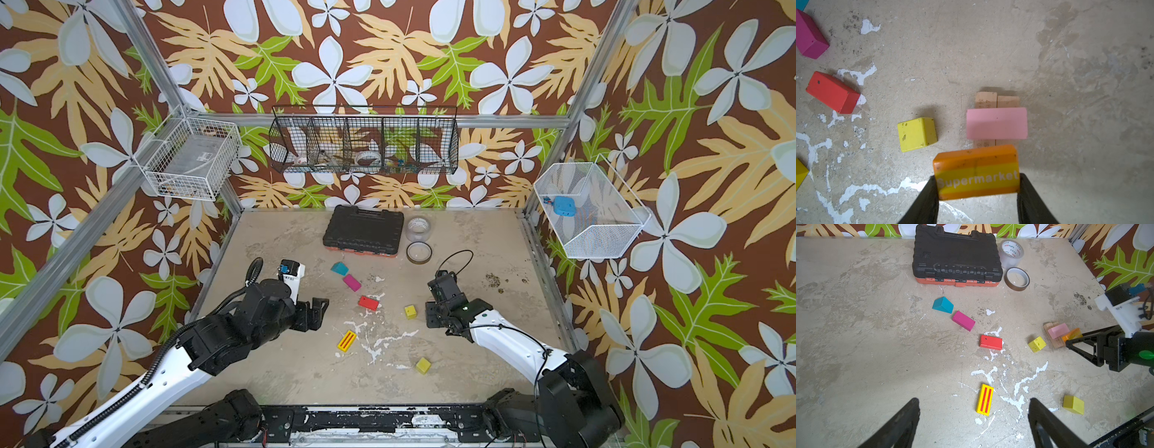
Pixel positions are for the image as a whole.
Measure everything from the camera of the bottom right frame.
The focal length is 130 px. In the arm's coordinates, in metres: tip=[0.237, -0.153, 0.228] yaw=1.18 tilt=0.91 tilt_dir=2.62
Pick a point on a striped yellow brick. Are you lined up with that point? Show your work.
Striped yellow brick: pixel (984, 399)
Spot straight below the gripper: (956, 401)
Error right in the picture ≈ 0.063 m
Error up in the picture ≈ 0.002 m
Picture right, in the arm's axes = (cos(yaw), sin(yaw)) = (cos(1.18), sin(1.18)) = (0.381, 0.925)
Picture up, in the arm's axes = (-sin(yaw), cos(yaw)) = (-0.925, 0.381)
Move = error right · picture right + error up · picture up = 0.063 · (0.381, 0.925) + 0.002 · (-0.925, 0.381) = (0.022, 0.059) m
New position = tip + move = (0.237, -0.153) + (0.022, 0.059) = (0.259, -0.094) m
Distance to move = √(0.022² + 0.059²) = 0.063 m
Lined up (within 0.02 m)? 0.063 ≥ 0.02, so no
